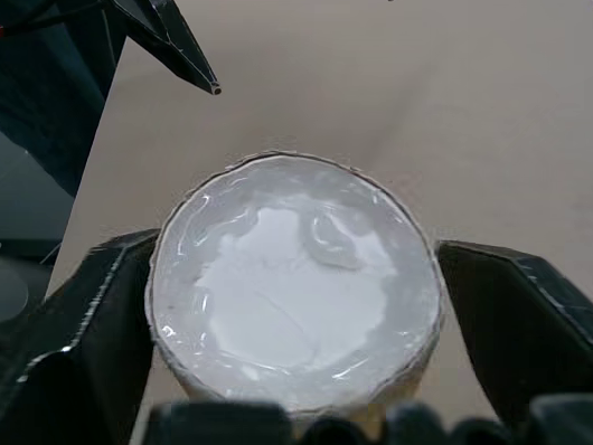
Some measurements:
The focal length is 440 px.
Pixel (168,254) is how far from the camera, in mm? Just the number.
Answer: 87
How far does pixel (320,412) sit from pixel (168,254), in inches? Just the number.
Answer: 1.6
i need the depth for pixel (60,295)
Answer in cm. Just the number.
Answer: 6.4
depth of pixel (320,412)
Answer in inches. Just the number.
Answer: 2.8
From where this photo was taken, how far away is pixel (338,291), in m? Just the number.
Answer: 0.088
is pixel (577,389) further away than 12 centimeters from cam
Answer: no
